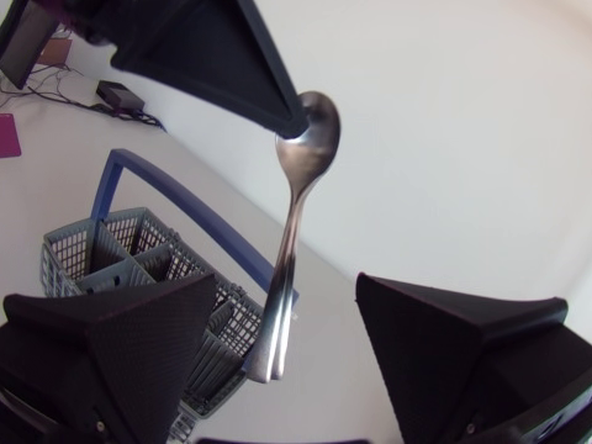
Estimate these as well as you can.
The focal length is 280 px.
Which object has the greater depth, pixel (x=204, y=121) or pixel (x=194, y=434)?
pixel (x=204, y=121)
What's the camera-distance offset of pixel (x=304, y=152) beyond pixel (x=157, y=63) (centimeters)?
5.3 cm
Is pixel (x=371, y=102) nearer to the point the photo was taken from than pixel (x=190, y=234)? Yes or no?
no
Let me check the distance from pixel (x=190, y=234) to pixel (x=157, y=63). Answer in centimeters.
49.4 cm
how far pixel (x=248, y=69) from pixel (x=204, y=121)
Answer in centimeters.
84.3 cm
